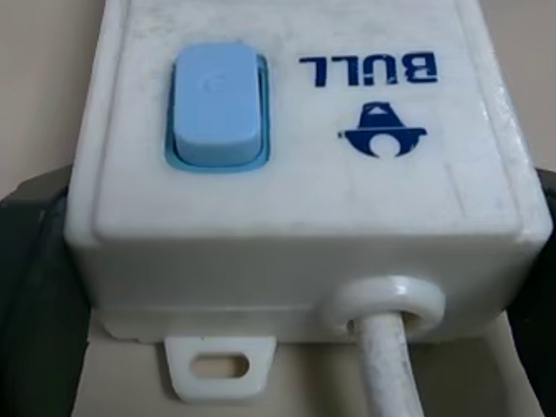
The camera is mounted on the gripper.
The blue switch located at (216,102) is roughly 1.1cm across.
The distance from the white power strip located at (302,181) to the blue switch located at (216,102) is 1.4cm.
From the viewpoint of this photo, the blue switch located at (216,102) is 8.1cm away.
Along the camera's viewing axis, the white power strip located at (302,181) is 7.7cm out.
